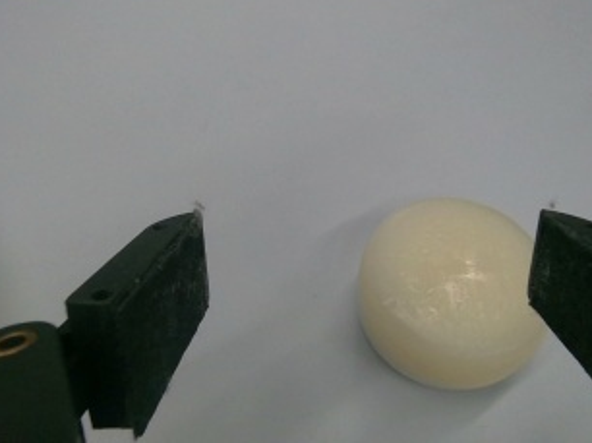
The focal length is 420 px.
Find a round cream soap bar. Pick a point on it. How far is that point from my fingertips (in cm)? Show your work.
Where the fingertips would meet: at (361, 238), depth ≈ 11.4 cm
Round cream soap bar: at (451, 322), depth ≈ 13.0 cm
Forward = object depth - fingertip depth = 13.0 - 11.4 = 1.6 cm
Right of the fingertips ≈ 2.9 cm
Down from the fingertips ≈ 2.7 cm
Total distance = √(forward² + right² + down²) = √(1.6² + 2.9² + 2.7²) = 4.3 cm
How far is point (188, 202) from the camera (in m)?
0.195
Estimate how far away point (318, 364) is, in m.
0.154
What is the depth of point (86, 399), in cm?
6.6
